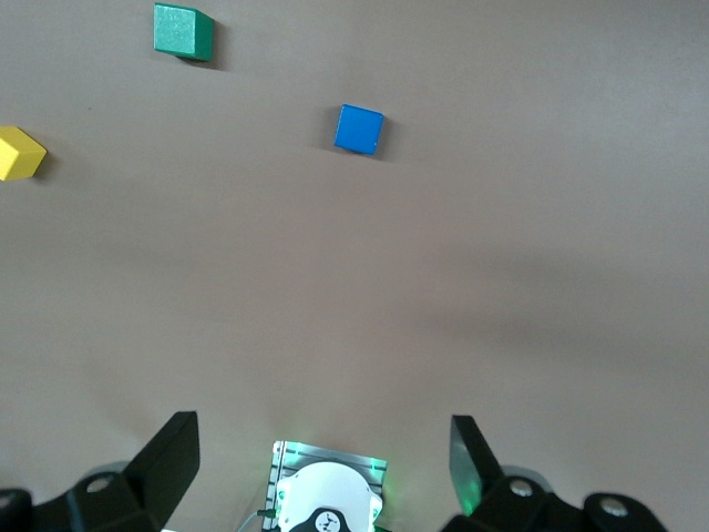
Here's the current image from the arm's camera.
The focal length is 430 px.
**What's the left/right, up/down, in/out move that gets the jaws onto the blue block?**
1.7 cm to the right, 18.3 cm up, 37.0 cm forward

